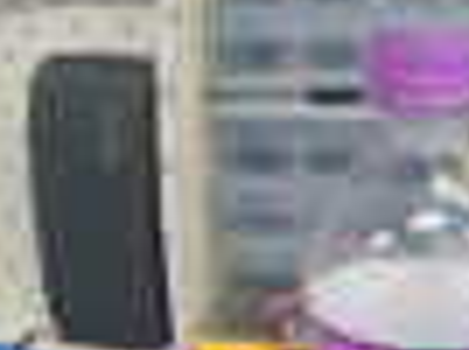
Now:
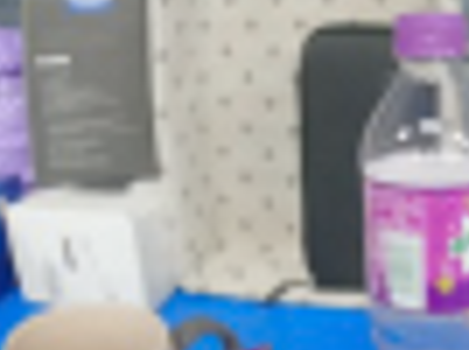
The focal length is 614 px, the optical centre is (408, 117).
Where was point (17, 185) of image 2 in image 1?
out of view
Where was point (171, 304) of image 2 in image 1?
out of view
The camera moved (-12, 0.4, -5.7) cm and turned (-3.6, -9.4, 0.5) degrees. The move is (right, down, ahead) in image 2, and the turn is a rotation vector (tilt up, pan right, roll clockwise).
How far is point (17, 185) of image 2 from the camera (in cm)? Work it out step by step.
In image 1: out of view, so can't triangulate
Depth by eye ~ 51.4 cm
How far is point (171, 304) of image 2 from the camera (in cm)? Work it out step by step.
In image 1: out of view, so can't triangulate
Depth by eye ~ 49.2 cm
